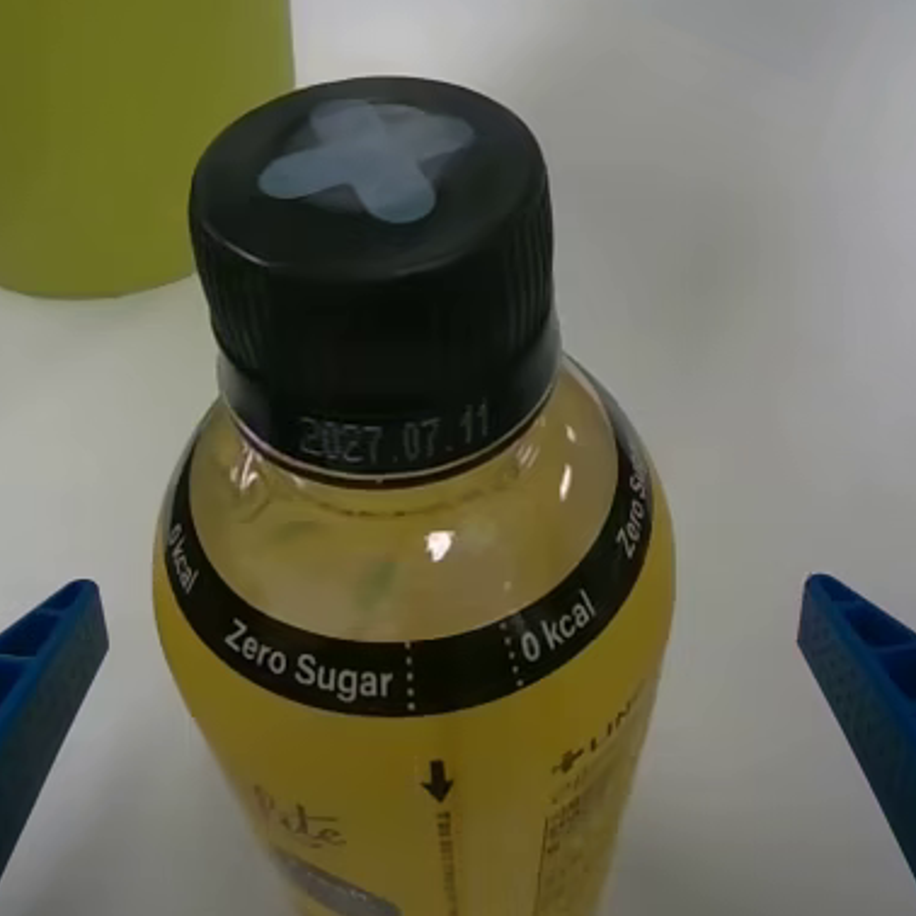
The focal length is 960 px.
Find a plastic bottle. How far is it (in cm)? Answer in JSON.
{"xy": [427, 611], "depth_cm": 8.8}
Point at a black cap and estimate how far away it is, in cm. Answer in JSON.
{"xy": [371, 272], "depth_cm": 6.9}
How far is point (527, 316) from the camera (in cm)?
7.8
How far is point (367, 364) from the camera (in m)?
0.073
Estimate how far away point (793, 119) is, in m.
0.456
